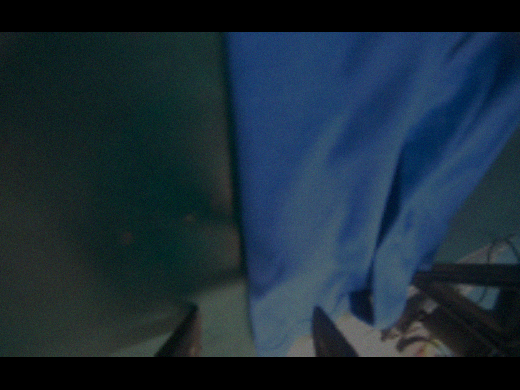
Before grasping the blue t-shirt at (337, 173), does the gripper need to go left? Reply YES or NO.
NO.
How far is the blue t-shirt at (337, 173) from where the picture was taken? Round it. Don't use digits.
Eight centimetres.
